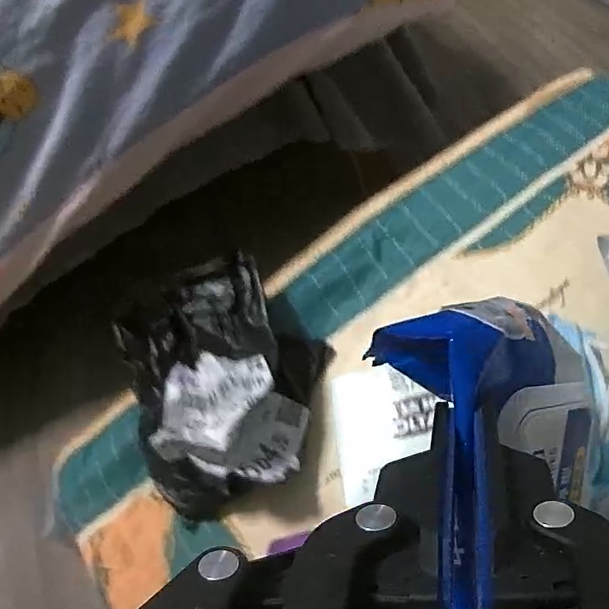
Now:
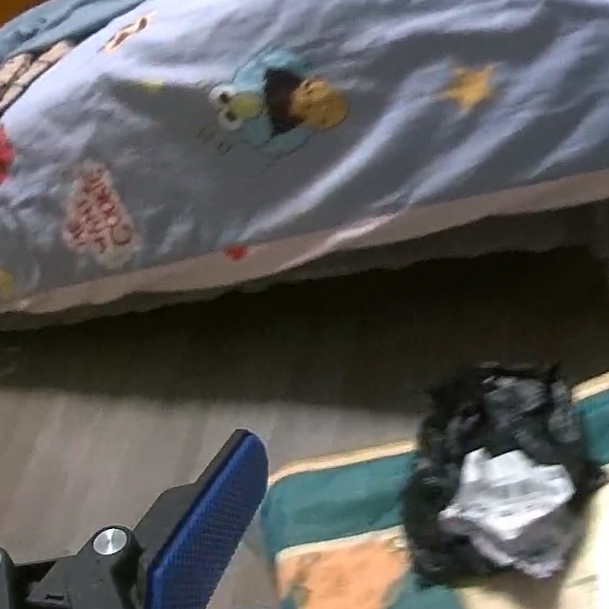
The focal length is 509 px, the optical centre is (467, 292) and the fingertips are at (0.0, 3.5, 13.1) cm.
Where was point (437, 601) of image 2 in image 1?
[208, 539]
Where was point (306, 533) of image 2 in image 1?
[88, 513]
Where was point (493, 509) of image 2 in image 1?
[206, 421]
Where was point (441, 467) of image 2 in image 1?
[145, 395]
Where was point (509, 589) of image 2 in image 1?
[266, 506]
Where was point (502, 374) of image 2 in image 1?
[197, 282]
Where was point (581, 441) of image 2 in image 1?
[280, 322]
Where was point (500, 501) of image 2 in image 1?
[210, 411]
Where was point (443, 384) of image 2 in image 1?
[125, 312]
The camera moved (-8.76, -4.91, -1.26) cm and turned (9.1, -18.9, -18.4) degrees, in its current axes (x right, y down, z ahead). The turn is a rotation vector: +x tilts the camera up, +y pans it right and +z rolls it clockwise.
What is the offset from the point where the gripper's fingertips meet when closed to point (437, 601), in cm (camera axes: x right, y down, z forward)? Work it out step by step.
Match in image 1: (208, 539)
Lens distortion: too large to triangulate
Depth ≈ 25.9 cm
Right of the camera ≈ -1.7 cm
Down from the camera ≈ 18.1 cm
From the fingertips = (right, down, depth) − fingertips = (-1.7, 18.1, 25.9) − (0.0, 3.5, 13.1) = (-1.7, 14.6, 12.8) cm
Between the fingers? no
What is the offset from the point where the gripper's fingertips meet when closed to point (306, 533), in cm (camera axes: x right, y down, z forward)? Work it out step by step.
Match in image 1: (88, 513)
Lens distortion: too large to triangulate
Depth ≈ 29.8 cm
Right of the camera ≈ -10.6 cm
Down from the camera ≈ 16.0 cm
From the fingertips = (right, down, depth) − fingertips = (-10.6, 16.0, 29.8) − (0.0, 3.5, 13.1) = (-10.6, 12.5, 16.7) cm
Between the fingers? no
